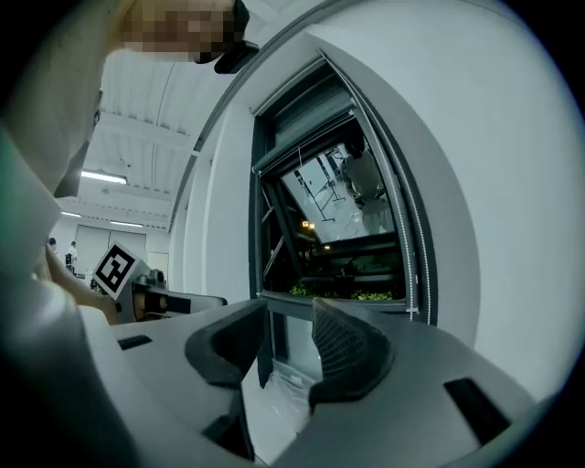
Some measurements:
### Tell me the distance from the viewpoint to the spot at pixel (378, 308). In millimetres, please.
The camera is 360 mm from the spot at pixel (378, 308).

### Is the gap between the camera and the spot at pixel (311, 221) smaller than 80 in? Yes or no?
Yes

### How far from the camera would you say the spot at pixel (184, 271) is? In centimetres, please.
About 119.6 cm.

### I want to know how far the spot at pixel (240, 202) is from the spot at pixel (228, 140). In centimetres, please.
Approximately 46.1 cm.

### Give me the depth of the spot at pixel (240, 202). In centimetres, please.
The depth is 79.8 cm.

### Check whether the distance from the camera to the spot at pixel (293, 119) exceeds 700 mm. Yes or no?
Yes

